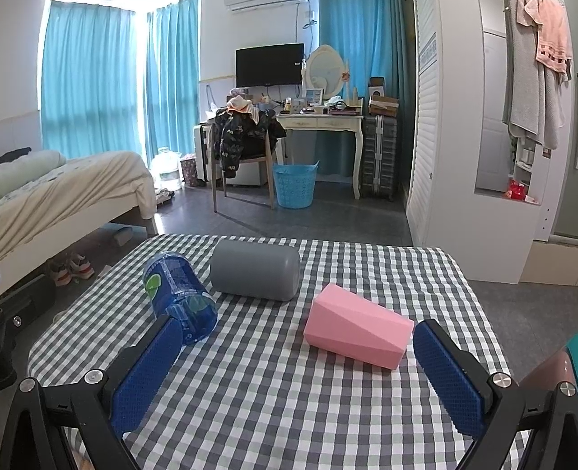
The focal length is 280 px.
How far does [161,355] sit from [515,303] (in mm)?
1453

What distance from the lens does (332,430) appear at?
18.6cm

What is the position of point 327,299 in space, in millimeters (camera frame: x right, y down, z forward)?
(36, 61, 256)

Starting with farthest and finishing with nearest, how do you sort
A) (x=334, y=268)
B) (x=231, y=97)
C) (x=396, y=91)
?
(x=231, y=97) → (x=396, y=91) → (x=334, y=268)

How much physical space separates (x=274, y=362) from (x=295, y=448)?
0.322 feet

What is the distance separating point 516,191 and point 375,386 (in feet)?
4.145

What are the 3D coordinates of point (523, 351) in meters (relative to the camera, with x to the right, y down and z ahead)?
(0.909, 0.455, 0.722)

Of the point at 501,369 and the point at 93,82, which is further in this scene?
the point at 93,82

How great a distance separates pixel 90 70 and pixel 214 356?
3.595 meters

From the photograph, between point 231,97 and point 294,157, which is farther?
point 294,157

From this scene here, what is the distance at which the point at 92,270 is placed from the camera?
51.53 inches

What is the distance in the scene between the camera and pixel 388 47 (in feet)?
6.725

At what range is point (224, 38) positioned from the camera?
2499mm

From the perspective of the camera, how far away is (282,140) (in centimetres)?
247.1

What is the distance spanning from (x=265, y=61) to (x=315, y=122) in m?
0.962

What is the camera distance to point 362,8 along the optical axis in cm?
195.3

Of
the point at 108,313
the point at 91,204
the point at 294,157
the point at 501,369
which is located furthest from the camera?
the point at 294,157

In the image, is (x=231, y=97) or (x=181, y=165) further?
(x=181, y=165)

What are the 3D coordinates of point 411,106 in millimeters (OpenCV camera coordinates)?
(1074, -1138, 2108)

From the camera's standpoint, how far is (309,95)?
240.5 cm

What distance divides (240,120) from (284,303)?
5.226 feet

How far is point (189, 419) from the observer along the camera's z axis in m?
0.194

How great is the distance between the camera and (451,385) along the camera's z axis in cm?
6.7
